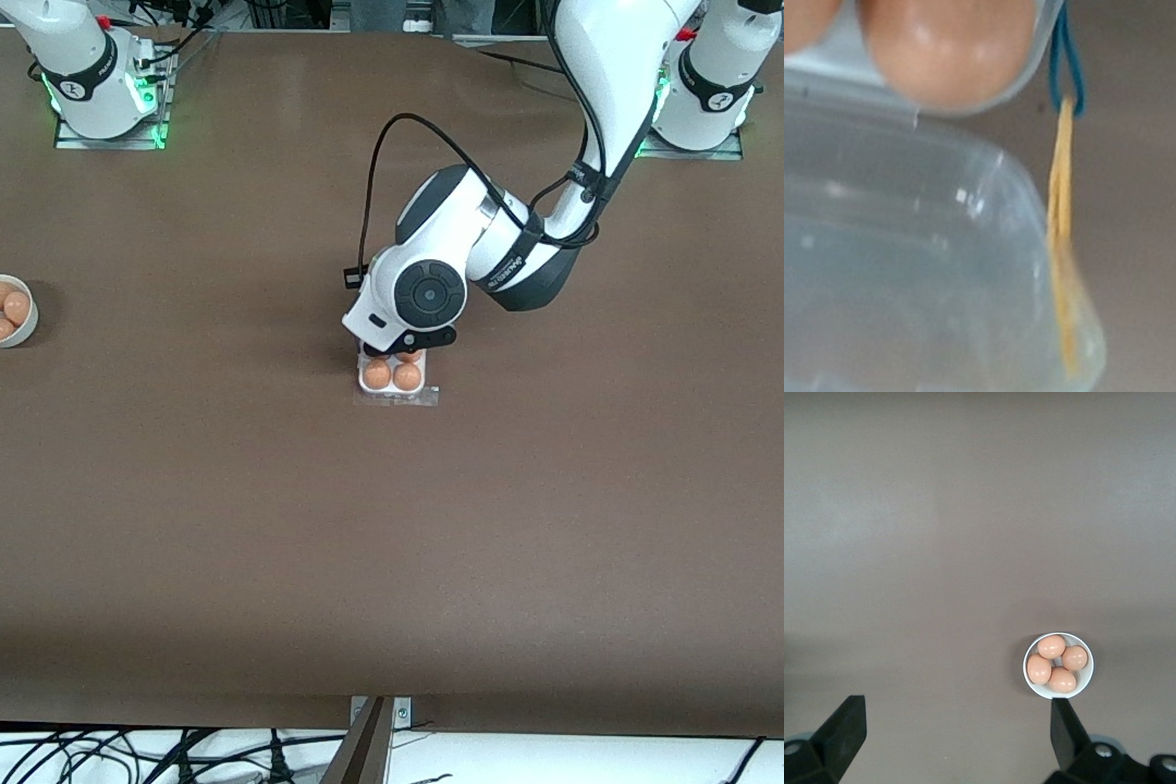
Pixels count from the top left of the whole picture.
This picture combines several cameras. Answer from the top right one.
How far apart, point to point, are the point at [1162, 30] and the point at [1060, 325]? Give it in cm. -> Approximately 10.0 centimeters.
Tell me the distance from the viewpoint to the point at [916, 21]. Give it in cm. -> Estimated at 16.0 centimeters.
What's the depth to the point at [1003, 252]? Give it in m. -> I'd say 0.239 meters.
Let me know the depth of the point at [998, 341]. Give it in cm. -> Its depth is about 23.7 centimeters.
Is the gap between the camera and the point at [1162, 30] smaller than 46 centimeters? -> Yes.
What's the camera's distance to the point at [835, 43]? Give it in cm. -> Close to 17.5 centimeters.
